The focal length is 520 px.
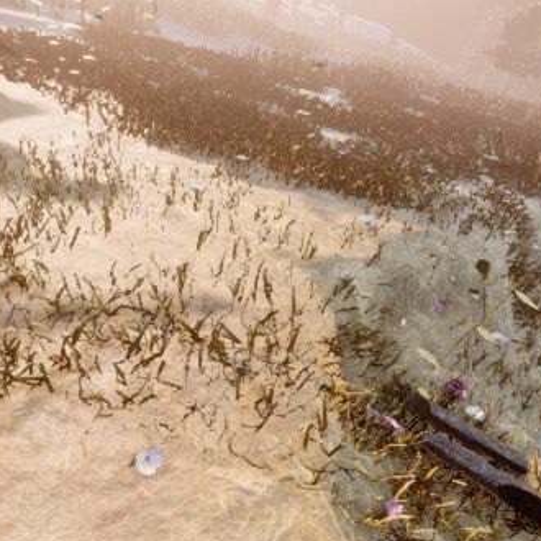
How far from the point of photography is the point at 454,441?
503 cm

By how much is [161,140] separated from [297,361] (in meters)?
5.88

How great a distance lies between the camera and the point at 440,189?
10948mm

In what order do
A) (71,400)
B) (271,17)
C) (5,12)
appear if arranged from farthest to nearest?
(271,17)
(5,12)
(71,400)

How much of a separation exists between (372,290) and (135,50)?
15764 mm

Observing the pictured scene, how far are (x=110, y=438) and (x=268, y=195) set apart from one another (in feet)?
16.3

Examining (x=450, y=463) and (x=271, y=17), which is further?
(x=271, y=17)

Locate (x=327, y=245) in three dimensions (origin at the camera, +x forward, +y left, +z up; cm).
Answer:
(688, -76, 29)

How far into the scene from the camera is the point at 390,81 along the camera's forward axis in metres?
32.3

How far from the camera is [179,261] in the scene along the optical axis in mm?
5862

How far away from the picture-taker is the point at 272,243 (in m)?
6.63

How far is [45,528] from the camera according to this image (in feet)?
11.1

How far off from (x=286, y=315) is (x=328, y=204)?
3.51m

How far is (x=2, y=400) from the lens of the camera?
13.7 feet

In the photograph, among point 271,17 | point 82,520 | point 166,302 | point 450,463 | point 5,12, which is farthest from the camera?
point 271,17

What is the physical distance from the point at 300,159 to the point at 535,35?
154ft

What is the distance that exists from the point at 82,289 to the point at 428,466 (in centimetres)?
367

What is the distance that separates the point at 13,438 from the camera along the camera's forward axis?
384 cm

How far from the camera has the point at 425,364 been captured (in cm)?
668

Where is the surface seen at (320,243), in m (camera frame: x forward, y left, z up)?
(6.89, -0.67, 0.31)

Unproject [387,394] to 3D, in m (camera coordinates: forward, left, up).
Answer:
(5.57, -1.30, -1.38)

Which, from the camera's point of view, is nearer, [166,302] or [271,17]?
[166,302]

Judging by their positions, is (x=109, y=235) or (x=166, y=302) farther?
(x=109, y=235)
